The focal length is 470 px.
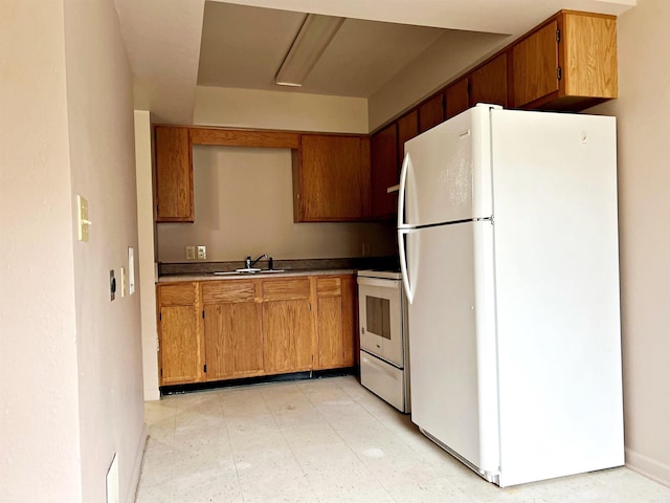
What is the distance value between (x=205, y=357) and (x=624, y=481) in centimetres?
273

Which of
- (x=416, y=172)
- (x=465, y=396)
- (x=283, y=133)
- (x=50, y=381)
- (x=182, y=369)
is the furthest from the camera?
(x=283, y=133)

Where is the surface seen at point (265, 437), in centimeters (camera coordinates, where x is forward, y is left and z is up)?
(269, 40, -107)

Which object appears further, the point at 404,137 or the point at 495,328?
the point at 404,137

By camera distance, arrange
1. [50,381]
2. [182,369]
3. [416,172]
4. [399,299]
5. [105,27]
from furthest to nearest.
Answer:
[182,369], [399,299], [416,172], [105,27], [50,381]

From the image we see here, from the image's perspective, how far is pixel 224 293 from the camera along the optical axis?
3.61 metres

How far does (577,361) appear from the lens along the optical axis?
2.11 m

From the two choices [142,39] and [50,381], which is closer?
[50,381]

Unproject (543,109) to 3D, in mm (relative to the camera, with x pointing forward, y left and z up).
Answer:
(2412, -1082, 735)

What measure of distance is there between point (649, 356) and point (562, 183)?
864 millimetres

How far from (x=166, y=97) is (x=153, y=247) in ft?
3.43

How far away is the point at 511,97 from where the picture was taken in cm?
247

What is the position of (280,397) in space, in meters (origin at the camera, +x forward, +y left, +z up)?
(3.41, 0.40, -1.07)

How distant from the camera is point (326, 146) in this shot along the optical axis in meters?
4.32

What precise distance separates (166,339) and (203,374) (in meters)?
0.39

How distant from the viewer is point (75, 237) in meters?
1.11

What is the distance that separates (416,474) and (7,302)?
6.07 ft

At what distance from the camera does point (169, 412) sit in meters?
3.16

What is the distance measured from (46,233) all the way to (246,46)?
2588 mm

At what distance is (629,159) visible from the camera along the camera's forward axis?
85.3 inches

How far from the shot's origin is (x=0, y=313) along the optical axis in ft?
3.41

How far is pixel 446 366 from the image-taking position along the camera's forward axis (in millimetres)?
2256

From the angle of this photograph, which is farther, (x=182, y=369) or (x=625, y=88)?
(x=182, y=369)
